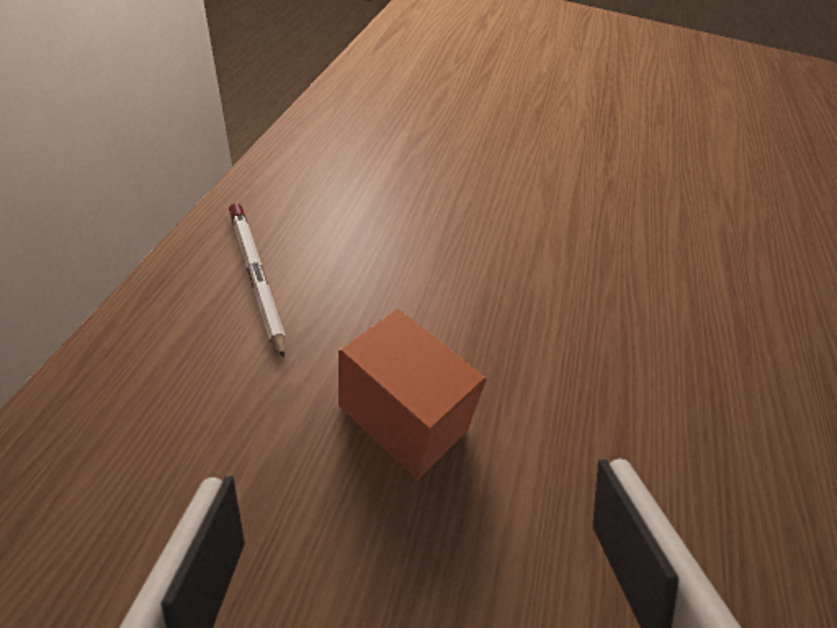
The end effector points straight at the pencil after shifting 84 mm to the left and 13 mm up.
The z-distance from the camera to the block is 217 mm.
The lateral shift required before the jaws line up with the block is 2 mm to the left.
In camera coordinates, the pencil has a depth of 300 mm.
